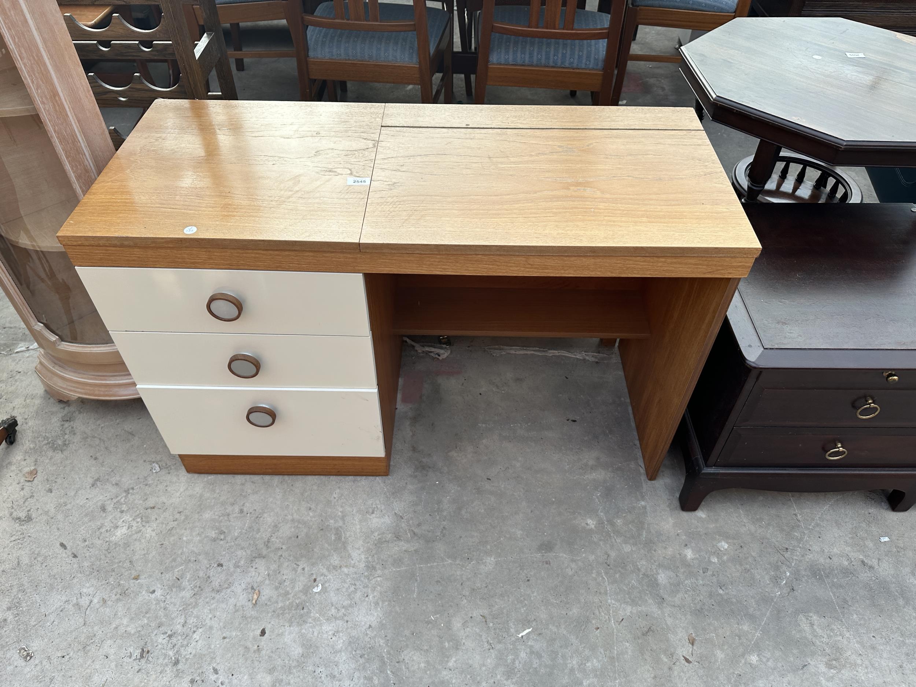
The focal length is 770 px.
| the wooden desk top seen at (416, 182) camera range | 1.39 m |
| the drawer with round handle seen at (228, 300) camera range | 1.35 m |
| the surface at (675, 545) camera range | 1.66 m |
